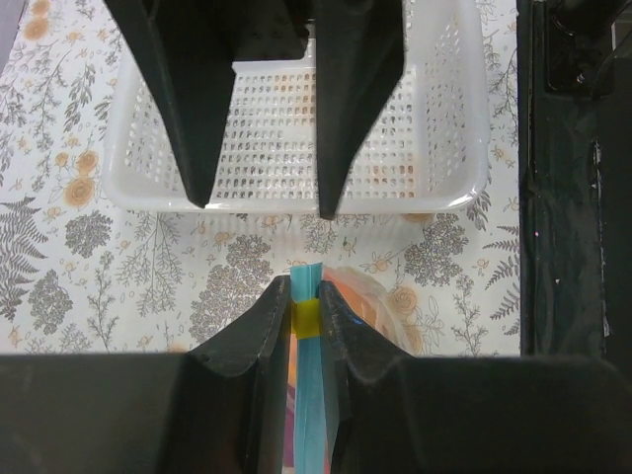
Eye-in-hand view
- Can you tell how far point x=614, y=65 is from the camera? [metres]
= 0.439
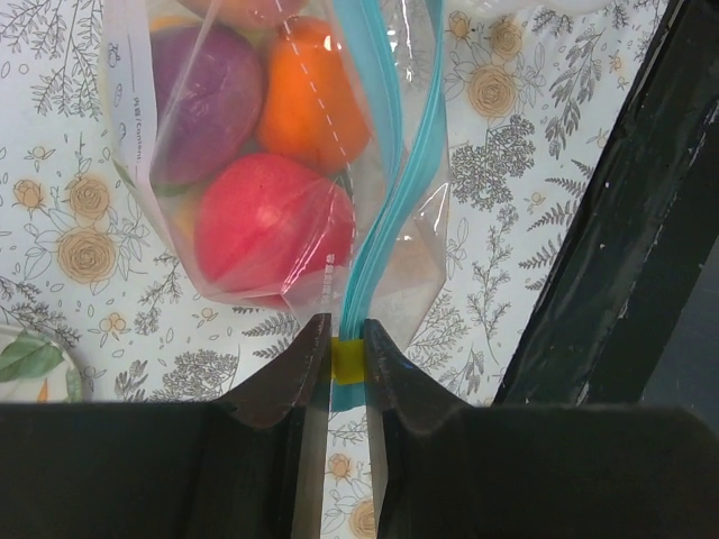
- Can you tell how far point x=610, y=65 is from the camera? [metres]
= 0.355
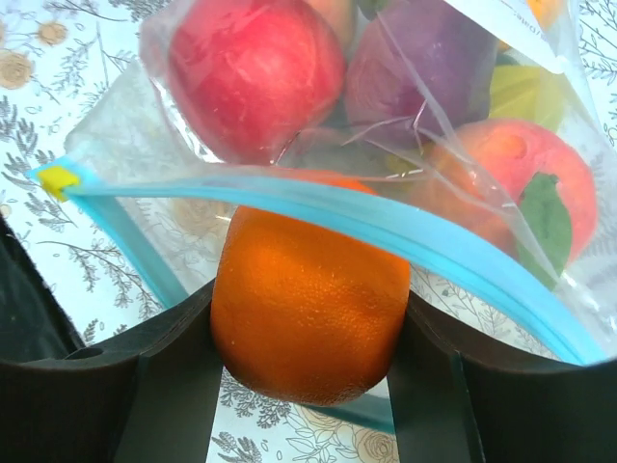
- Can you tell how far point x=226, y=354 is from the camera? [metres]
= 0.107
